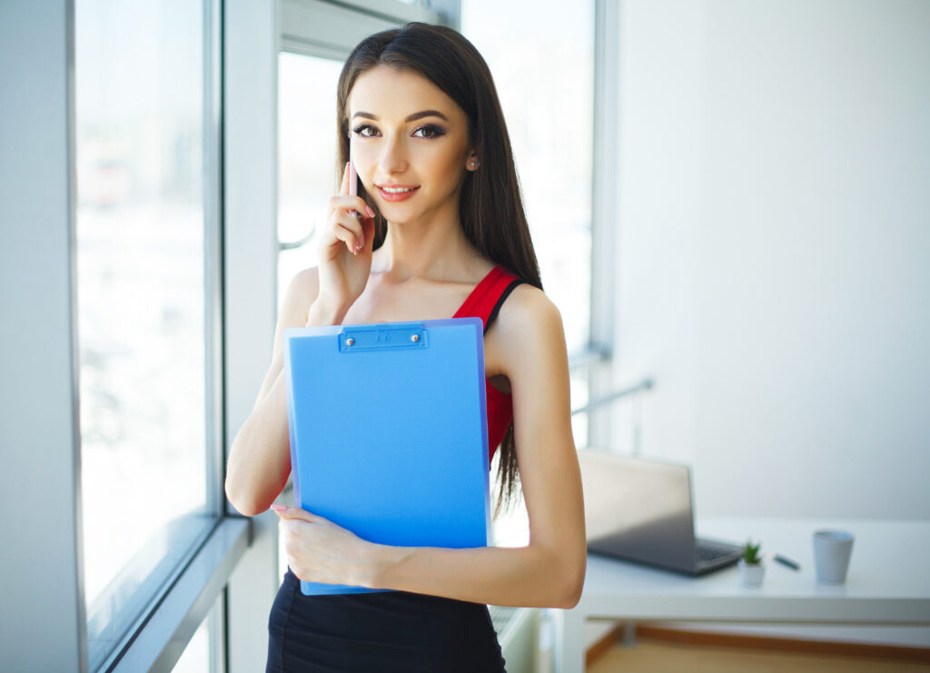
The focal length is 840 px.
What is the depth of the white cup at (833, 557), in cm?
193.5
